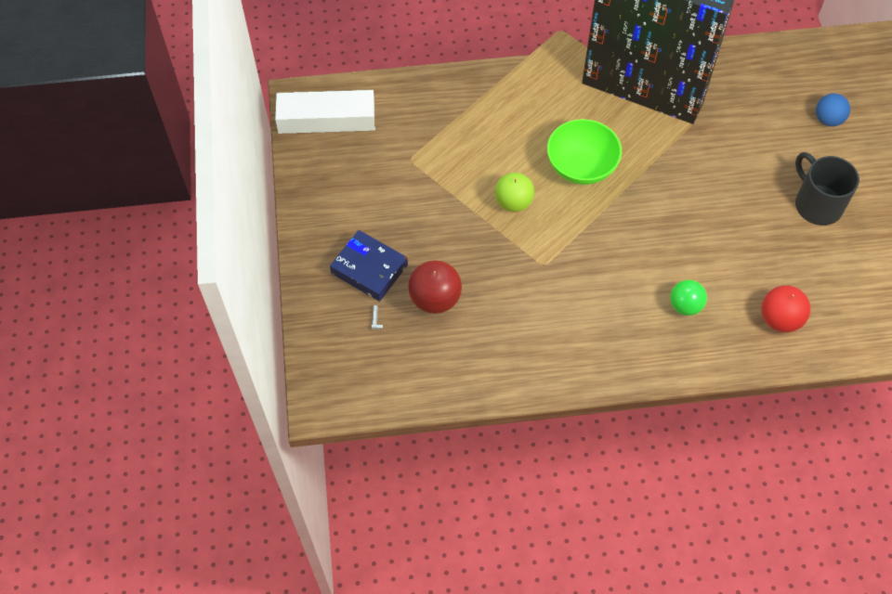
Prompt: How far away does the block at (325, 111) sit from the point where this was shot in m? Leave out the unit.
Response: 1.99

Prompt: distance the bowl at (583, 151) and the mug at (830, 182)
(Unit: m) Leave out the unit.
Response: 0.41

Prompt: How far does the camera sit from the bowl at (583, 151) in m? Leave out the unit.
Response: 2.00

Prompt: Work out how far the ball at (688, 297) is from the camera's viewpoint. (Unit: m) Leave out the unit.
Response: 1.81

